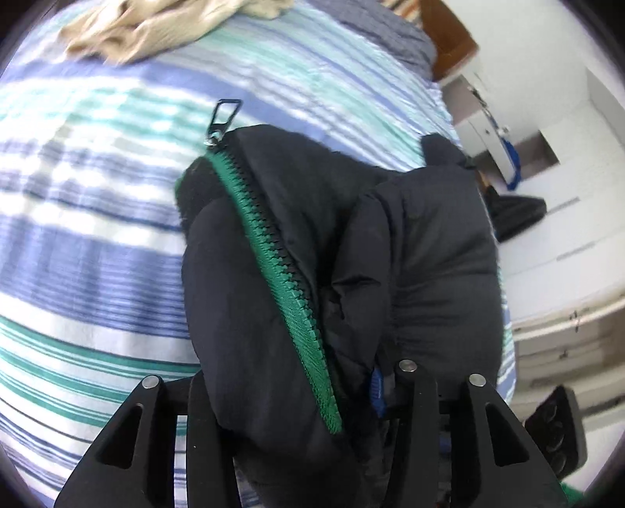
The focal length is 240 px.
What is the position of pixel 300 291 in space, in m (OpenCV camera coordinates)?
(-0.004, 0.011, 0.084)

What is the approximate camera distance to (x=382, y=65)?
66.2 centimetres

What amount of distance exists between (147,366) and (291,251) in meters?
0.12

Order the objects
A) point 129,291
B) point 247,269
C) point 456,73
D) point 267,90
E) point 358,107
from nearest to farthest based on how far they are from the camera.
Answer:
1. point 247,269
2. point 129,291
3. point 267,90
4. point 358,107
5. point 456,73

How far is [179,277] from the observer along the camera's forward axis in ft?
0.47

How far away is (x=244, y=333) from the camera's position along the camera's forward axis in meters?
0.07

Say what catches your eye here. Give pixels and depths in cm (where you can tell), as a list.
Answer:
- black puffer jacket (344, 250): 10.8 cm
- striped bed (90, 242)

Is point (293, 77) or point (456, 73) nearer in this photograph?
point (293, 77)

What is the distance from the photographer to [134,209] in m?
0.13

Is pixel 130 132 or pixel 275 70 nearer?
pixel 130 132

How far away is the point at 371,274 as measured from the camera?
3.99 inches

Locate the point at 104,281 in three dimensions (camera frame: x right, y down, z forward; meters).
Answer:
(-0.131, 0.014, 0.112)

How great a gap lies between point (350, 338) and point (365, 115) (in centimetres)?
42.6

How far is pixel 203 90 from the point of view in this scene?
0.19 metres

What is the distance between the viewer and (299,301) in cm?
8.3

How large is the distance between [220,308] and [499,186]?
9.095 ft

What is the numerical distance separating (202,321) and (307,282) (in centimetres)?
4.0

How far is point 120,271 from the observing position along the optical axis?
121 mm
